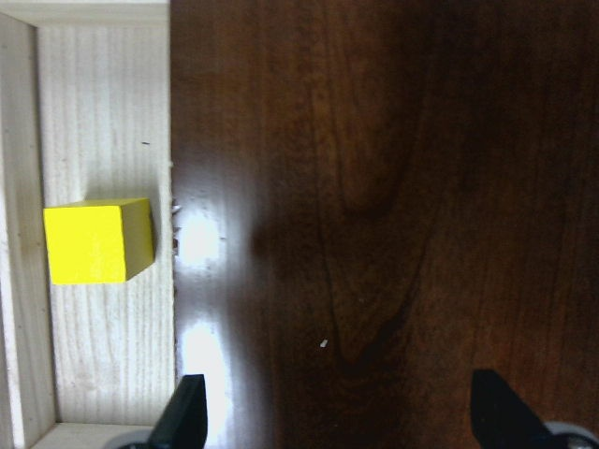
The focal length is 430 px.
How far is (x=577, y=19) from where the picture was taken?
0.725 ft

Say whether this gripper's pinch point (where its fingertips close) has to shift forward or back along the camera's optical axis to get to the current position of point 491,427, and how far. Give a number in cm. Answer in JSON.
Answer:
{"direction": "back", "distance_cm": 3.1}

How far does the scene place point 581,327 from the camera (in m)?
0.246

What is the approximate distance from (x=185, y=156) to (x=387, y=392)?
0.174 m

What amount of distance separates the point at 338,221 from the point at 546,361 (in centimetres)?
14.6

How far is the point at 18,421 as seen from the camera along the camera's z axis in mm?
310

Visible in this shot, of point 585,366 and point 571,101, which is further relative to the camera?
point 585,366

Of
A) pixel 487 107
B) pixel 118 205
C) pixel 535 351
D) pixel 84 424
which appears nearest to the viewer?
pixel 487 107

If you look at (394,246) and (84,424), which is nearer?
(394,246)

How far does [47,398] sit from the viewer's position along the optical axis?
33.5 centimetres

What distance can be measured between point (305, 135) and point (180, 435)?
0.155 m

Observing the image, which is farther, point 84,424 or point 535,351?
point 84,424

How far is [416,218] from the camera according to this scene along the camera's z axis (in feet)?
0.768

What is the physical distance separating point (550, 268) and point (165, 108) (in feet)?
0.872

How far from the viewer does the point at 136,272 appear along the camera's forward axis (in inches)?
11.49

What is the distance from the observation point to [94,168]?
0.314 m

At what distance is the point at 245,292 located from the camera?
0.782 ft

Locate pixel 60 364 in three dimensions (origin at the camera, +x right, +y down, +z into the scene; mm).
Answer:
(-189, 108, 339)

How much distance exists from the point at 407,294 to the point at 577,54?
15.3 centimetres

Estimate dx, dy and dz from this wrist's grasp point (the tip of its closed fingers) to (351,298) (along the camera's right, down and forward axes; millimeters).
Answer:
(15, -17, 80)

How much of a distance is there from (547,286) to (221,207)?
0.186 m

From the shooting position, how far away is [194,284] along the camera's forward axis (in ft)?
0.777

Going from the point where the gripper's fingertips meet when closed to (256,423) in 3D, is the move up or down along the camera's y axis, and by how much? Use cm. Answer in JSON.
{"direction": "down", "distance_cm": 5.7}

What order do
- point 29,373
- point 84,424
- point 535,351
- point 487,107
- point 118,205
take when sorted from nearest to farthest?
point 487,107 < point 535,351 < point 118,205 < point 29,373 < point 84,424

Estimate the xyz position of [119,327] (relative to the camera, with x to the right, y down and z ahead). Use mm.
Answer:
(-140, 78, 333)

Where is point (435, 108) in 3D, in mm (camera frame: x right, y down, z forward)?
(69, -62, 226)

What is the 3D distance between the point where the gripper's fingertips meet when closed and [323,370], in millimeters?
90
